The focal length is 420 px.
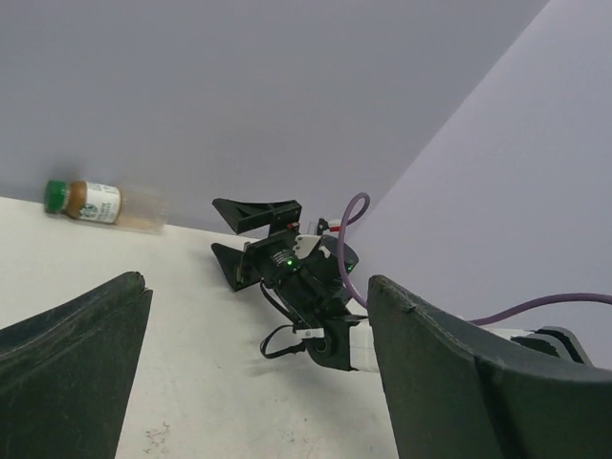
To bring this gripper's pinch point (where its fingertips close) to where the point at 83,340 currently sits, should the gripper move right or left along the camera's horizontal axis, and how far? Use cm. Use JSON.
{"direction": "left", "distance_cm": 3.5}

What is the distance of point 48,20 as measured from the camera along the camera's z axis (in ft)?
1.395

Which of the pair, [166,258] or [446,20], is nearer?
[166,258]

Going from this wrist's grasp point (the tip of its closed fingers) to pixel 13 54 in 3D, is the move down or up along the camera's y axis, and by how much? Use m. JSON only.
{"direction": "up", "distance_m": 0.213}

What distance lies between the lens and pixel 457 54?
75.4 centimetres

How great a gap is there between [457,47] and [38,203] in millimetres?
721

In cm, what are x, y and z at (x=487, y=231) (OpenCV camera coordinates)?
(32.8, 0.5, 78.2)

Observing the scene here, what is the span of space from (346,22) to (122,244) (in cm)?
45.6

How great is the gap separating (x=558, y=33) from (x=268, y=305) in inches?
26.84

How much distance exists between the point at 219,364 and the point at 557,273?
1.810 feet

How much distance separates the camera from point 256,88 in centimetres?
60.5

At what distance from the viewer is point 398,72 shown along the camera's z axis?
0.717 m

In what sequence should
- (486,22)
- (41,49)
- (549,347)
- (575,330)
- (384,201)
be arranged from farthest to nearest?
(384,201) → (486,22) → (575,330) → (41,49) → (549,347)

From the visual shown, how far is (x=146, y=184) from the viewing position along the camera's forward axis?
0.624 meters

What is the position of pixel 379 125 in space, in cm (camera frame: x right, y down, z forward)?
(13.3, -19.1, 78.0)

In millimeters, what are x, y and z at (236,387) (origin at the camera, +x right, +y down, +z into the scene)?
(-87, 197, 506)

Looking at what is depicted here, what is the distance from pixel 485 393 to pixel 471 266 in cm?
77.4

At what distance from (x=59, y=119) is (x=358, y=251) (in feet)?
2.205

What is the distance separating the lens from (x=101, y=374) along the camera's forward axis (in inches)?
4.09

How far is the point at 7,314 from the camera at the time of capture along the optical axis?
15.73 inches

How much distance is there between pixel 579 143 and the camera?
706mm

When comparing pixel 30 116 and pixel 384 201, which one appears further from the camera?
pixel 384 201

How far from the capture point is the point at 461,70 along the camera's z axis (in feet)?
2.582

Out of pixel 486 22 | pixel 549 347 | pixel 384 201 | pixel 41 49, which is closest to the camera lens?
pixel 549 347

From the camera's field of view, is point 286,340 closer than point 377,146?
Yes

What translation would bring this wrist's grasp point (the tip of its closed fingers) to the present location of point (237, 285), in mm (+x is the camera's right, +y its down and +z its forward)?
(-86, 66, 474)

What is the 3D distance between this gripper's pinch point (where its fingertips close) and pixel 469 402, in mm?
89
